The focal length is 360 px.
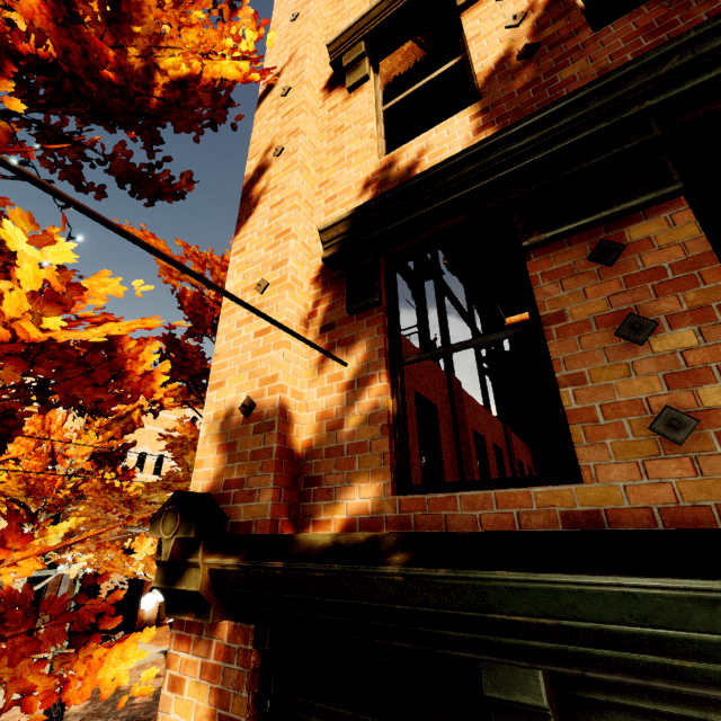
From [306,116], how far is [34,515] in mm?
4392

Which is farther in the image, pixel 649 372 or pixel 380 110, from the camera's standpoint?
pixel 380 110

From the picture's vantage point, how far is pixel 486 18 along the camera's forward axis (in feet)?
10.8

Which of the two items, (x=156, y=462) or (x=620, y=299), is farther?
(x=156, y=462)

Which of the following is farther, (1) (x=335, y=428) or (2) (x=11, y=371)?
(1) (x=335, y=428)

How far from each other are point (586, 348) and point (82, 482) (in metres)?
14.7

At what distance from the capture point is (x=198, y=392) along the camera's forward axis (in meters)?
6.72

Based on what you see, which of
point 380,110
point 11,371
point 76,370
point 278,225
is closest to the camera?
point 11,371

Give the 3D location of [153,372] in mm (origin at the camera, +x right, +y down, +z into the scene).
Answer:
(-1562, 89, 2725)

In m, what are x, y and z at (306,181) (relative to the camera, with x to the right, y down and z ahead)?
(-0.56, -1.87, 3.78)

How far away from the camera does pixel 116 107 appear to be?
3086mm

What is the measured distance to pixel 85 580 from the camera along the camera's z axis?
1788 mm

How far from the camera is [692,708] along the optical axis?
1263 mm

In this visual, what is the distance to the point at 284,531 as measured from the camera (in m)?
2.38

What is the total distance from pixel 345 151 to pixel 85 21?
221cm

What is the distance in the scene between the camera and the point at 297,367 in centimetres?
291

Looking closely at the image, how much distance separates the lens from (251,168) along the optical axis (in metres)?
4.32

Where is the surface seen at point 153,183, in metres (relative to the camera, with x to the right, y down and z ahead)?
(-2.24, -1.92, 3.90)

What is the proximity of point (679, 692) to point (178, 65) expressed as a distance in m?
5.02

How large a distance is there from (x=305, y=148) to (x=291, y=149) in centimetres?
16

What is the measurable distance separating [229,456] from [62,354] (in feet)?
4.09

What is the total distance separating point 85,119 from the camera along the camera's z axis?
9.23 ft

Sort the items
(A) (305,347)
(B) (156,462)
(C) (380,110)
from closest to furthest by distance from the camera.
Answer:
(A) (305,347), (C) (380,110), (B) (156,462)
